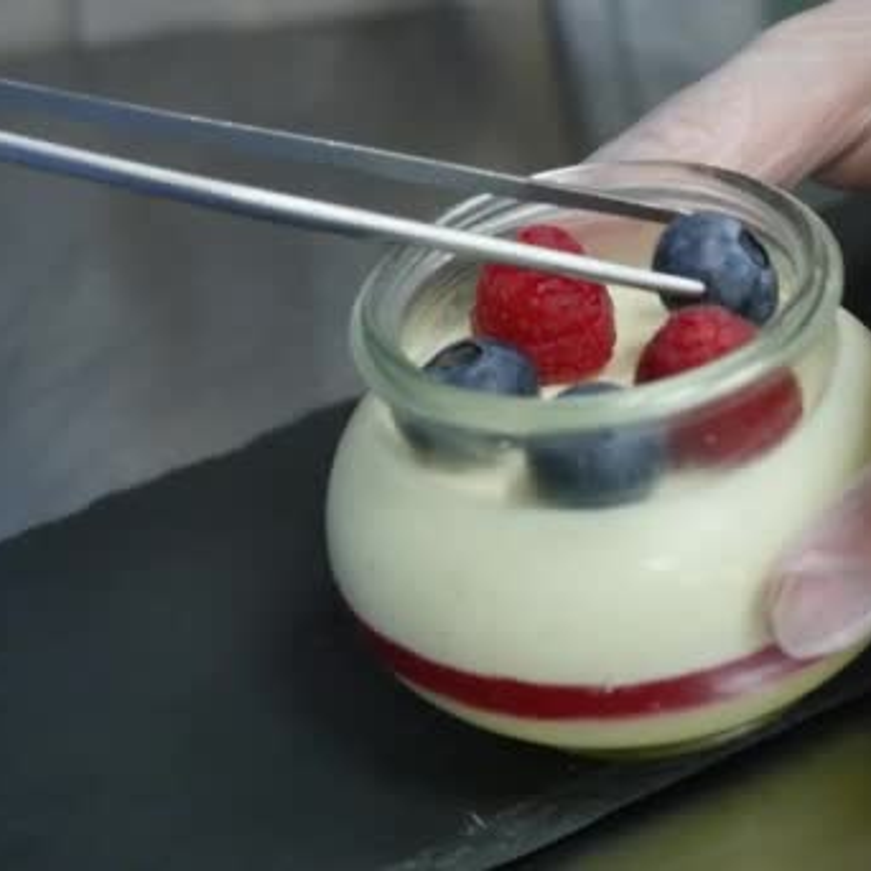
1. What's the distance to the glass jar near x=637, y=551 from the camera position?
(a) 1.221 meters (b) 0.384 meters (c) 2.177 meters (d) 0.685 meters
b
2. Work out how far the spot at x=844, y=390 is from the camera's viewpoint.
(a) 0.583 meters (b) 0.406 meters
b
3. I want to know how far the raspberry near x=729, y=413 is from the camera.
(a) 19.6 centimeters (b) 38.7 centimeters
b
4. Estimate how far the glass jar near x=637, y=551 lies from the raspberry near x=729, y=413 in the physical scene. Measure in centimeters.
2.2 centimeters
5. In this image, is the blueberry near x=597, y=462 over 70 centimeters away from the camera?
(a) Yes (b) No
b
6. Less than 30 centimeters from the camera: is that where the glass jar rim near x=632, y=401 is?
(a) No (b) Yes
a
